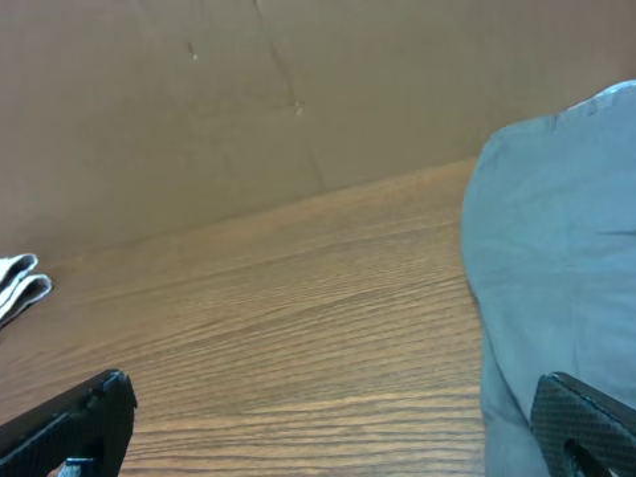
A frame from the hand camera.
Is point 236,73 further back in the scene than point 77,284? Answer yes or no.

No

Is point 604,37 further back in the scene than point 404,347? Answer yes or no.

Yes

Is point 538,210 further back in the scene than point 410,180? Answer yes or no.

No

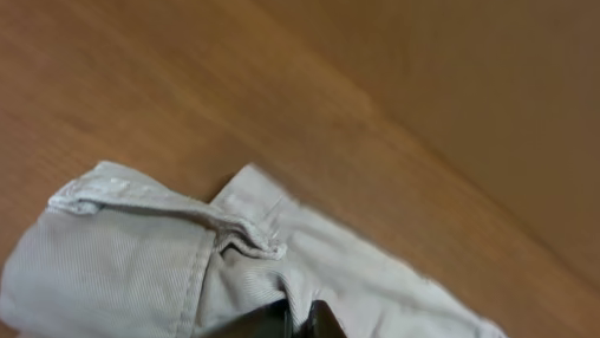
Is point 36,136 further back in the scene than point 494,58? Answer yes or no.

No

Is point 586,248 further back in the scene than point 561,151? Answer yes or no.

Yes

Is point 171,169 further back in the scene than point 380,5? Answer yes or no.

No

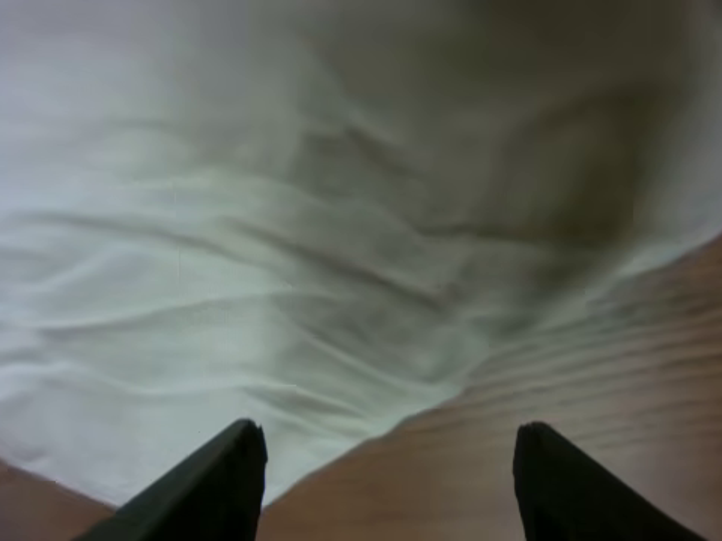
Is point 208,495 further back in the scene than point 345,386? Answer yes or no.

No

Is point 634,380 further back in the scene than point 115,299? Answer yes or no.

No

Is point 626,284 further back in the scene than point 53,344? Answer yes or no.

No

